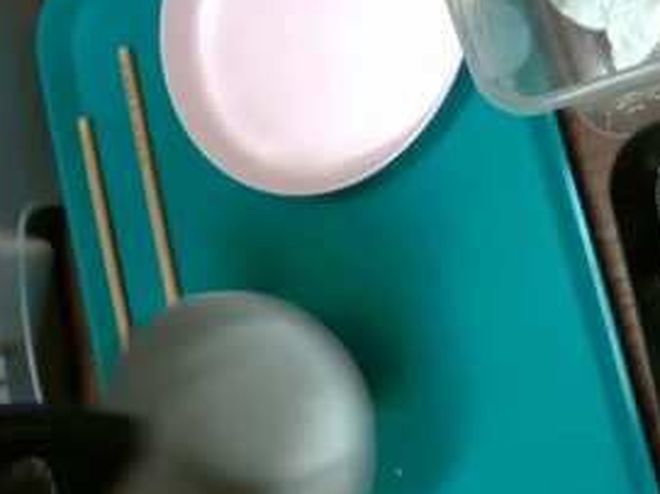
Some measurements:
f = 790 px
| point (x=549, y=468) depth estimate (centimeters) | 34 |
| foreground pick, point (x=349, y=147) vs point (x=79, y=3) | point (x=349, y=147) |
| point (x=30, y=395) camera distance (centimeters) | 48 |
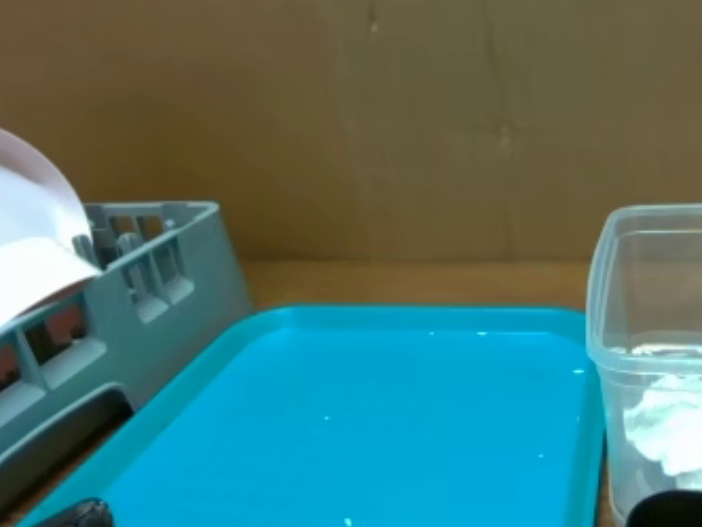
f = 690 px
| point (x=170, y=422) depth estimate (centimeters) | 48 |
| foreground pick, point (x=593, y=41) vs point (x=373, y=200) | point (x=593, y=41) |
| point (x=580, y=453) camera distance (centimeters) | 36 |
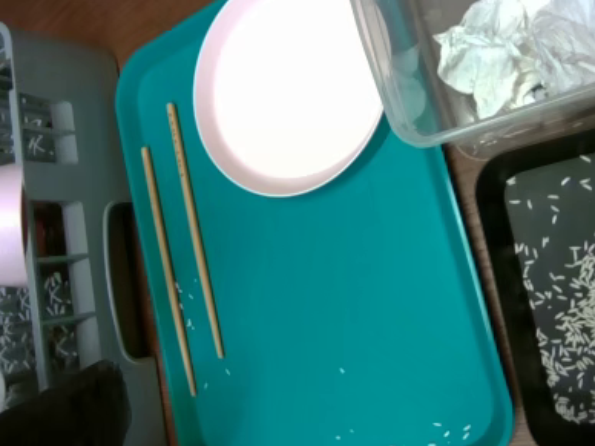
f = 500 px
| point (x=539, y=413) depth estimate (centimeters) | 30 |
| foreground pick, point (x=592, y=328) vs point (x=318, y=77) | point (x=592, y=328) |
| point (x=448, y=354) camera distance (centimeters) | 34 |
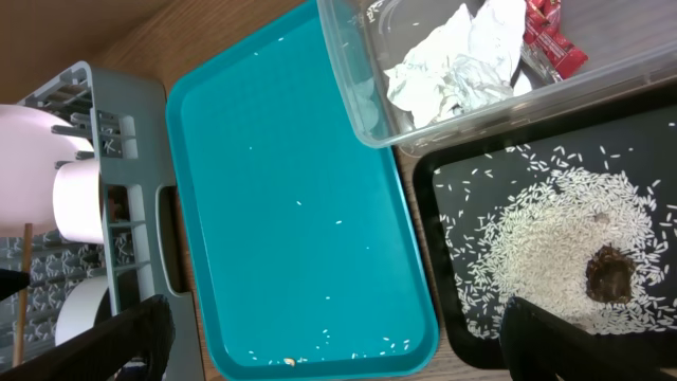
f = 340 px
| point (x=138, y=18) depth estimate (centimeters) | 54 |
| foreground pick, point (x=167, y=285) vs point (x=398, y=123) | point (x=398, y=123) |
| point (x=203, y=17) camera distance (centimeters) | 48 |
